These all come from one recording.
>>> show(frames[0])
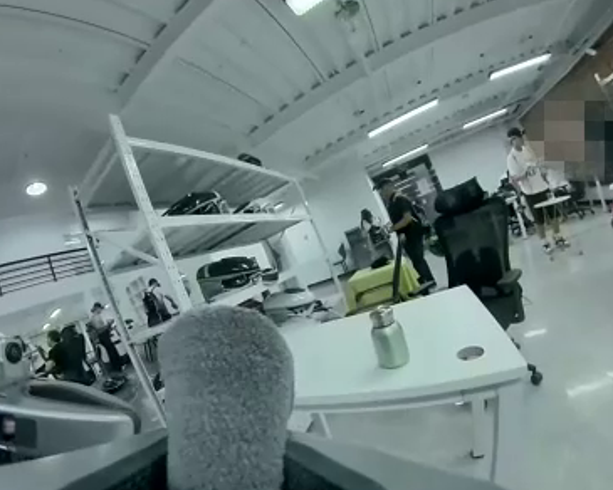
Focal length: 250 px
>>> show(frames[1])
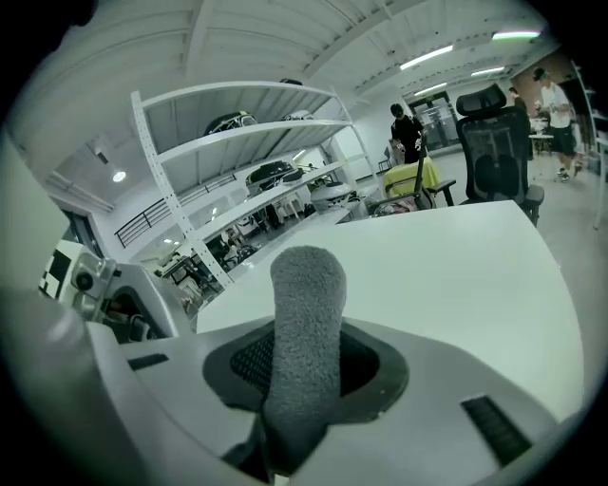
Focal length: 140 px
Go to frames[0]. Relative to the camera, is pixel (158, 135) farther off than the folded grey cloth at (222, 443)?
Yes.
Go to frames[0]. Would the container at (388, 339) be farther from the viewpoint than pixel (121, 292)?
No.
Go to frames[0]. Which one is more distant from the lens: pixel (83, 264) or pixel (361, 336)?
pixel (83, 264)
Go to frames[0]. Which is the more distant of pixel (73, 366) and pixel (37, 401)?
pixel (73, 366)
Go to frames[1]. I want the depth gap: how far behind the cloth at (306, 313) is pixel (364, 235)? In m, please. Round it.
0.31
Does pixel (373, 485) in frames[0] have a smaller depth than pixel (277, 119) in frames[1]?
Yes.
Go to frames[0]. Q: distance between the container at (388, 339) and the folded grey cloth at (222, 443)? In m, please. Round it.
0.57
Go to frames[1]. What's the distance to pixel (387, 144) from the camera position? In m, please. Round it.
3.98
